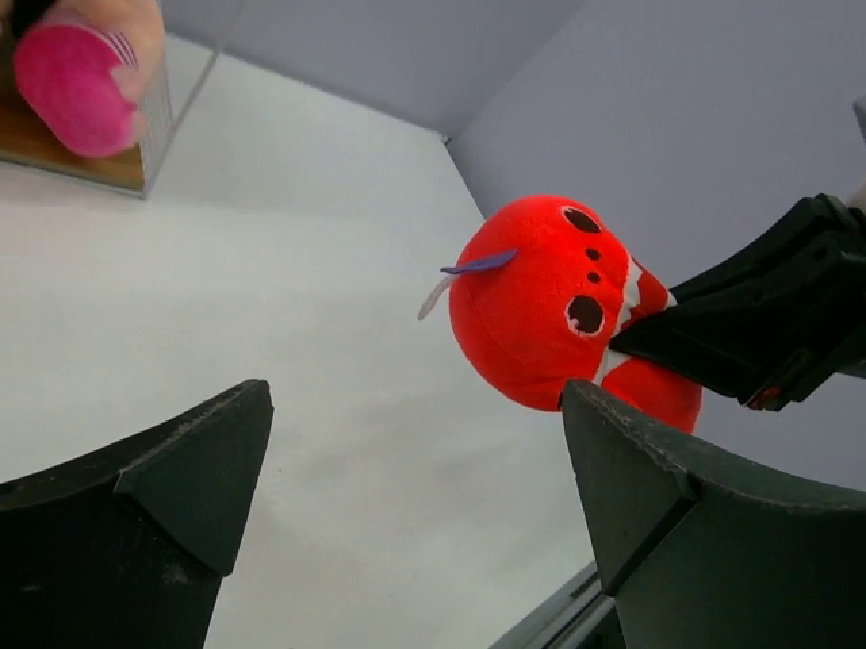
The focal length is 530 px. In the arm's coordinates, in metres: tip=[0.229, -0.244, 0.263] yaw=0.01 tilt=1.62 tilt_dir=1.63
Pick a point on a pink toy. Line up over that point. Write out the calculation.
Pink toy: at (85, 64)
Where the gripper would land: (131, 600)
Error right in the picture ≈ -0.161 m
Error up in the picture ≈ 0.262 m
Picture right, in the arm's axes = (cos(yaw), sin(yaw)) = (cos(0.01), sin(0.01)) = (1.000, 0.010)
Picture up, in the arm's axes = (-sin(yaw), cos(yaw)) = (-0.010, 1.000)
Move = error right * picture right + error up * picture up = -0.161 * (1.000, 0.010) + 0.262 * (-0.010, 1.000) = (-0.164, 0.260) m
Goal = tip + move = (0.229, -0.244) + (-0.164, 0.260) = (0.065, 0.016) m
Distance to move = sqrt((-0.164)^2 + 0.260^2) = 0.307 m
Lined up already (within 0.02 m)? 0.307 >= 0.02, so no
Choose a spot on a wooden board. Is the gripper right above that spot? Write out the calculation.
Wooden board: at (29, 142)
Where the gripper would land: (131, 600)
Error right in the picture ≈ -0.182 m
Error up in the picture ≈ 0.275 m
Picture right, in the arm's axes = (cos(yaw), sin(yaw)) = (cos(0.01), sin(0.01)) = (1.000, 0.010)
Picture up, in the arm's axes = (-sin(yaw), cos(yaw)) = (-0.010, 1.000)
Move = error right * picture right + error up * picture up = -0.182 * (1.000, 0.010) + 0.275 * (-0.010, 1.000) = (-0.185, 0.273) m
Goal = tip + move = (0.229, -0.244) + (-0.185, 0.273) = (0.044, 0.029) m
Distance to move = sqrt((-0.185)^2 + 0.273^2) = 0.330 m
Lined up (within 0.02 m)? 0.330 >= 0.02, so no
